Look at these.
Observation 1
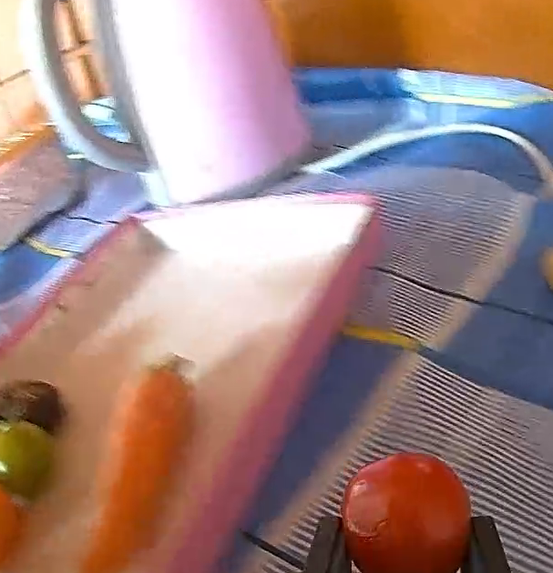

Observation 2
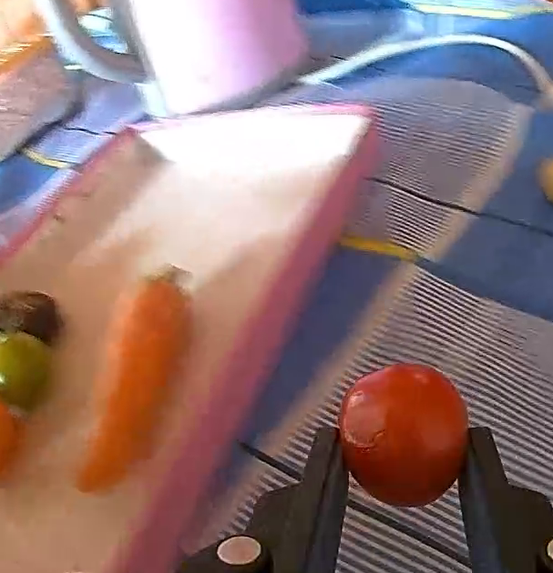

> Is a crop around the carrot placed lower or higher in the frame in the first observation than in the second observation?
lower
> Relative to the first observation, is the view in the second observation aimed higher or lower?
lower
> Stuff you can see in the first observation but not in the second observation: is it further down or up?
up
